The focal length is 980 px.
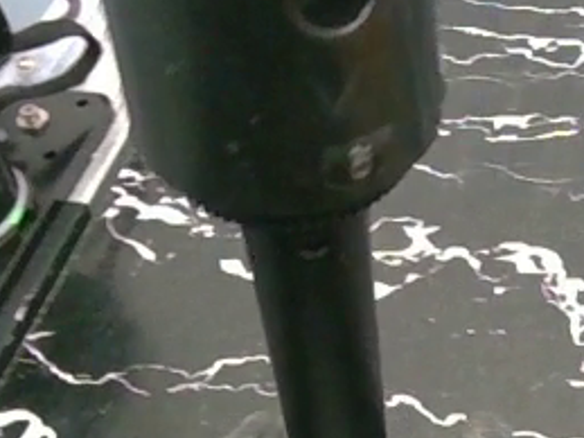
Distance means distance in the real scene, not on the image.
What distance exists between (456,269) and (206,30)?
0.345 meters

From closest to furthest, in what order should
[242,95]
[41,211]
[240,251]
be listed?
[242,95]
[240,251]
[41,211]

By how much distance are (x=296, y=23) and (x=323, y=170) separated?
0.014m

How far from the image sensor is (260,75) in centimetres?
8.7

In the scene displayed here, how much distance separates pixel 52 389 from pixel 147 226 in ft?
0.306

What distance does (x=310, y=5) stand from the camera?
0.084m

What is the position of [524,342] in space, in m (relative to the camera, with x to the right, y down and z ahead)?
(0.095, 0.050, 0.386)

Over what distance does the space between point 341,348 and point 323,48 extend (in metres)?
0.038

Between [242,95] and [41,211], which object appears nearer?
[242,95]

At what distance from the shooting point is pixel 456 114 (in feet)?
1.611

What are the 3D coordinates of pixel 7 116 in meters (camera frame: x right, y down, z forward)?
(-0.144, -0.051, 0.533)

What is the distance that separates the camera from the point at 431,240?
0.434 m

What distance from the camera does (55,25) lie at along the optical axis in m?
0.540

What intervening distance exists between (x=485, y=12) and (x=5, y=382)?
318 mm

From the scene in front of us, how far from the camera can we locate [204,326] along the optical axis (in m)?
0.420

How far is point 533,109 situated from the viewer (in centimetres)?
48.4

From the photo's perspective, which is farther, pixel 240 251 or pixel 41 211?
pixel 41 211

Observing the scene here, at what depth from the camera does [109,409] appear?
39.8cm

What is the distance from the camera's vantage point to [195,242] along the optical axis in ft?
1.495

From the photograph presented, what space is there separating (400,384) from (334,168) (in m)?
0.302

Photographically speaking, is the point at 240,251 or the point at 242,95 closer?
the point at 242,95

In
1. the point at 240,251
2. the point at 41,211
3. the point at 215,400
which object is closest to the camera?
the point at 215,400

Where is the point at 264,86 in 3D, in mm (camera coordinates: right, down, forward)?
(-2, -11, 87)
